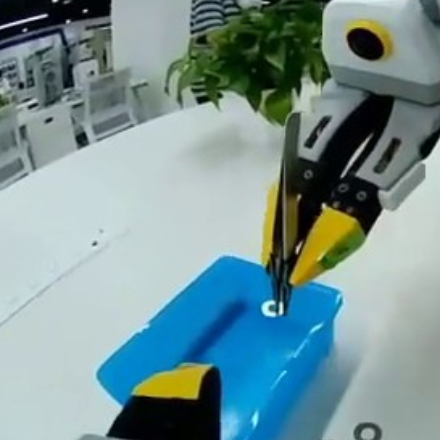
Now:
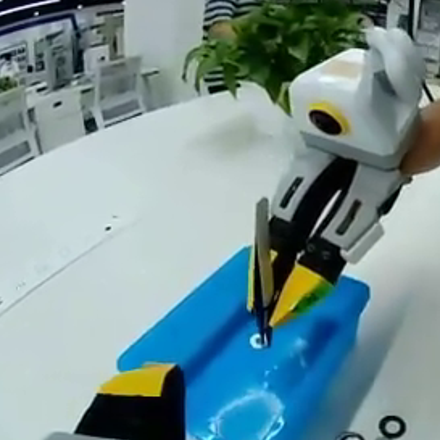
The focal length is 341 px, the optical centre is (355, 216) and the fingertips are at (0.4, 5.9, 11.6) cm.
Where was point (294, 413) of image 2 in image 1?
[269, 419]
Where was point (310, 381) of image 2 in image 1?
[286, 385]
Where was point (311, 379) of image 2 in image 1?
[287, 384]
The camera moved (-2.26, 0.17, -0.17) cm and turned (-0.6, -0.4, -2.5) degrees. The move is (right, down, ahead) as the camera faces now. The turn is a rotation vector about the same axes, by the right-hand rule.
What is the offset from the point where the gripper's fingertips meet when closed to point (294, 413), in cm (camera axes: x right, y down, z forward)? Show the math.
Same point in image 1: (269, 419)
Lens distortion: too large to triangulate
Estimated depth ≈ 17.5 cm
Right of the camera ≈ -3.6 cm
Down from the camera ≈ 11.6 cm
From the fingertips = (right, down, depth) − fingertips = (-3.6, 11.6, 17.5) − (0.4, 5.9, 11.6) = (-4.0, 5.7, 5.9) cm
Between the fingers? no
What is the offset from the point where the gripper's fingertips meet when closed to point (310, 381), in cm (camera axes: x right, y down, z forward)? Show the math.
Same point in image 1: (286, 385)
Lens distortion: too large to triangulate
Estimated depth ≈ 19.3 cm
Right of the camera ≈ -2.8 cm
Down from the camera ≈ 10.2 cm
From the fingertips = (right, down, depth) − fingertips = (-2.8, 10.2, 19.3) − (0.4, 5.9, 11.6) = (-3.2, 4.3, 7.7) cm
Between the fingers? no
